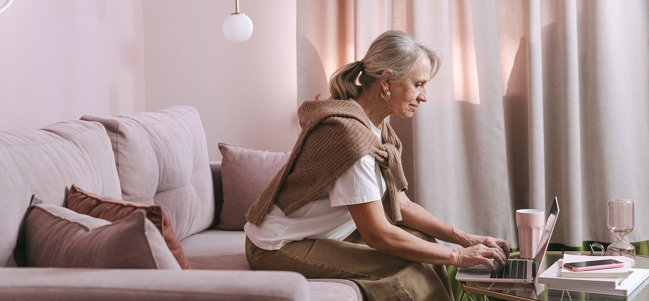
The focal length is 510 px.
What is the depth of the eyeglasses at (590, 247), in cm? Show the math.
Endpoints: (560, 248), (605, 248)
Real span ≈ 13.4 cm
Apparent span = 605 − 560 = 45 px
Distance = focal length × real span ÷ apparent span = 510 × 13.4 ÷ 45 = 151.9 cm
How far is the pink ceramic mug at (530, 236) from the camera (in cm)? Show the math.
Endpoints: (530, 209), (530, 258)
Real span ≈ 14.1 cm
Apparent span = 258 − 209 = 49 px
Distance = focal length × real span ÷ apparent span = 510 × 14.1 ÷ 49 = 146.8 cm
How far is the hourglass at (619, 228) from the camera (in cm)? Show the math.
Endpoints: (632, 200), (632, 266)
Real span ≈ 19.1 cm
Apparent span = 266 − 200 = 66 px
Distance = focal length × real span ÷ apparent span = 510 × 19.1 ÷ 66 = 147.6 cm
